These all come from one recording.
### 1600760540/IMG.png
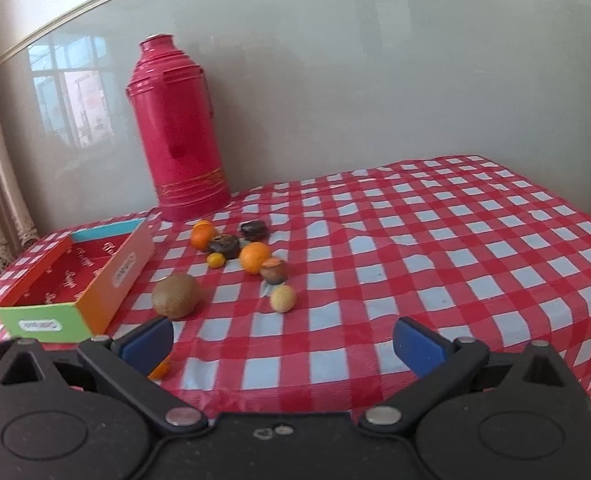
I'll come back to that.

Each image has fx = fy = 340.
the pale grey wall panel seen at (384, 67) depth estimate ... 0.638 m
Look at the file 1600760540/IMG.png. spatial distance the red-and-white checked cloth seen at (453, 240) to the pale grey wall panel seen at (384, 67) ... 0.442 m
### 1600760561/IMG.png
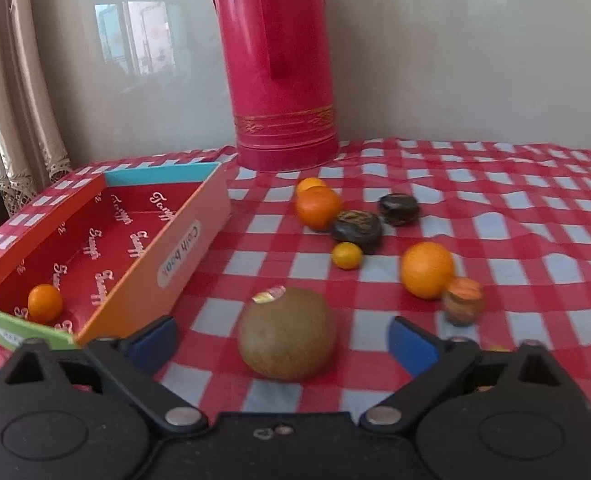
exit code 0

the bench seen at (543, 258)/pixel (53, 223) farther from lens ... Pixel (53, 223)
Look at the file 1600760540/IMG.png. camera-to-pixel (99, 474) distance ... 0.036 m
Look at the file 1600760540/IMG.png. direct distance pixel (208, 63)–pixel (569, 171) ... 0.993 m
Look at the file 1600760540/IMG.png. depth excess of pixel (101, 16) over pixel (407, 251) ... 0.173 m
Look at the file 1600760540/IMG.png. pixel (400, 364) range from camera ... 0.245 m
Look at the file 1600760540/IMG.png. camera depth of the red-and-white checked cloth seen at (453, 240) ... 0.394 m
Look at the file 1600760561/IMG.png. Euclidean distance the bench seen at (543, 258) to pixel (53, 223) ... 0.468 m
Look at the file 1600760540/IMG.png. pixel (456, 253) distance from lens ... 0.366 m
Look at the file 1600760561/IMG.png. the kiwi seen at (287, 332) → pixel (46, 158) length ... 0.731 m
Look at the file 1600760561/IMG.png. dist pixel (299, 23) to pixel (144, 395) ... 0.406 m
